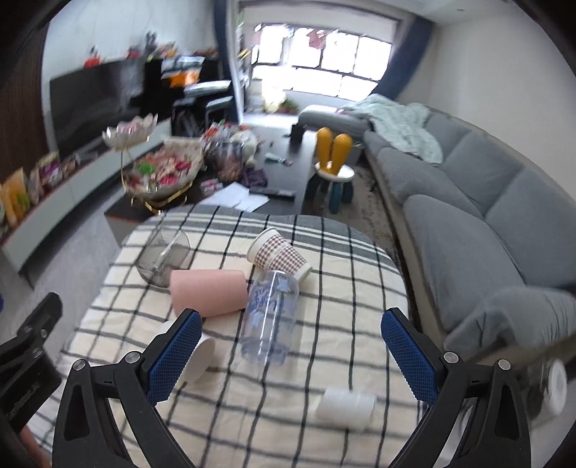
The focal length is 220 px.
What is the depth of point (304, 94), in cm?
370.2
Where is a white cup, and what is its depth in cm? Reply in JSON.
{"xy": [201, 358], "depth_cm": 23.3}
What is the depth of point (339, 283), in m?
0.388
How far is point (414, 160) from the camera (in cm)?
132.0
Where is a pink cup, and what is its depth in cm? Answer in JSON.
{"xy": [207, 291], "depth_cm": 28.0}
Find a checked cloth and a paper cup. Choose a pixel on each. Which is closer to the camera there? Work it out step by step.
Checked cloth: at (244, 415), depth ≈ 21.6 cm
Paper cup: at (270, 251), depth ≈ 34.5 cm
Comparison: 21.6 < 34.5
Answer: checked cloth
